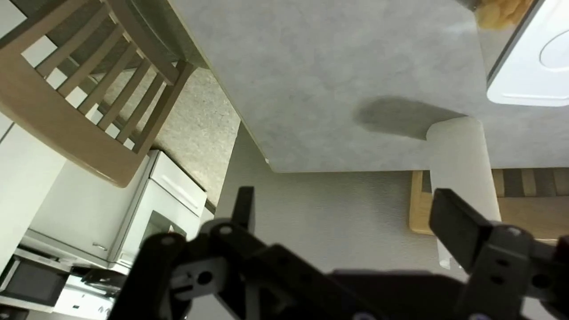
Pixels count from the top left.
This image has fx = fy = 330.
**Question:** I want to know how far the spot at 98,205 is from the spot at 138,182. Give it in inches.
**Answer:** About 13.8 inches, straight-line.

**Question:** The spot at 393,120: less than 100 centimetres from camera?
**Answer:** yep

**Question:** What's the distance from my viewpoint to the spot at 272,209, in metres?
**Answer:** Approximately 1.004 metres.

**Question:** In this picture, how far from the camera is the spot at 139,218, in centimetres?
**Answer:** 240.8 centimetres or so.

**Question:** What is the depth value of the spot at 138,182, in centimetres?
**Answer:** I'd estimate 251.9 centimetres.

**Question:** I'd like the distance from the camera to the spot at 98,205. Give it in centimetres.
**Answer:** It's roughly 222.7 centimetres from the lens.

